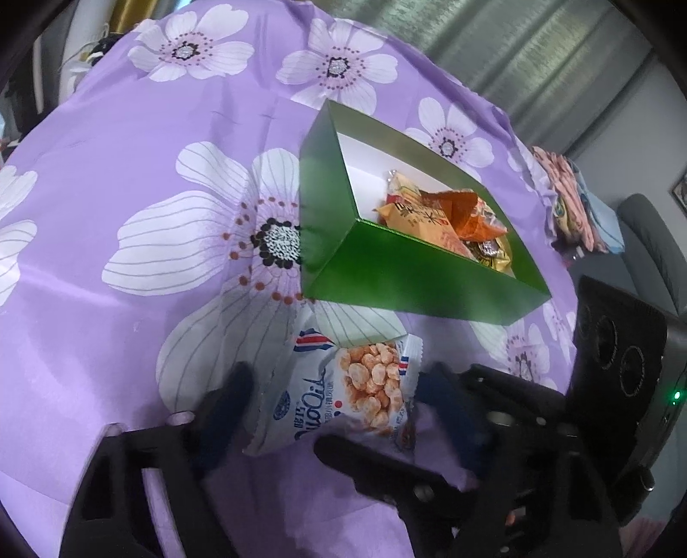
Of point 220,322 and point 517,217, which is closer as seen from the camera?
point 220,322

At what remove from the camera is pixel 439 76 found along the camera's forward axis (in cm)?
38.0

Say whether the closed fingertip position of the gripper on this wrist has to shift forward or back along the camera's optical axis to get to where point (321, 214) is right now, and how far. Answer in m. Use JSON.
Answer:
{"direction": "forward", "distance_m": 0.027}

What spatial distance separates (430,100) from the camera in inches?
16.80

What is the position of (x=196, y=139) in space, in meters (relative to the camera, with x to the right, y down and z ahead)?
(-0.127, -0.135, 0.178)

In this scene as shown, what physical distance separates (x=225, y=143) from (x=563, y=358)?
0.61 m

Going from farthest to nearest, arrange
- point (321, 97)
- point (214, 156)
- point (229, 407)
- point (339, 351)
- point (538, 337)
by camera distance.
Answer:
1. point (321, 97)
2. point (538, 337)
3. point (214, 156)
4. point (339, 351)
5. point (229, 407)

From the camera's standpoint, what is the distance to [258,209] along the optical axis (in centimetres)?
18.6

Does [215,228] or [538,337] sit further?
[538,337]

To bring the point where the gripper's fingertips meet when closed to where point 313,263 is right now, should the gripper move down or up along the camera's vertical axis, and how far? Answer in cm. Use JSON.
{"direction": "up", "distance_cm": 5.3}

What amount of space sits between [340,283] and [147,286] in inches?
4.43

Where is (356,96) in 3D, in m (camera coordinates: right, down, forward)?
(0.030, -0.379, 0.408)

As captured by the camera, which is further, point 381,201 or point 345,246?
point 381,201

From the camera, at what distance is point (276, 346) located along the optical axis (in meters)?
0.14

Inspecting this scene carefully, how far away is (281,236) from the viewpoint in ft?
0.60

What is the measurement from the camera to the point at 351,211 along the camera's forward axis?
12.0 centimetres

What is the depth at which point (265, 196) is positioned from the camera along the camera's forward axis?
19.7 cm

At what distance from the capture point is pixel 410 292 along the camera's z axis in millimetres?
175

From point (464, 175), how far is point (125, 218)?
381mm

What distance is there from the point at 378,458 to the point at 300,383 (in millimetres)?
43

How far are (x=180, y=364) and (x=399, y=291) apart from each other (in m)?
0.14

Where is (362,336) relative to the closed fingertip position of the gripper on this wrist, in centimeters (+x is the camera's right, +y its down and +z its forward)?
(1.4, -0.6, 4.3)

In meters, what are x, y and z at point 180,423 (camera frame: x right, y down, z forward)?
(-0.048, 0.039, 0.062)

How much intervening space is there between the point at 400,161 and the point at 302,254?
7.99 inches

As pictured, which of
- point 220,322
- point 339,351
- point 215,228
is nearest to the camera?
point 339,351

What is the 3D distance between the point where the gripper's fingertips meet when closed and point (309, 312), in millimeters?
45

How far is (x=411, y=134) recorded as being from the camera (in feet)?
1.52
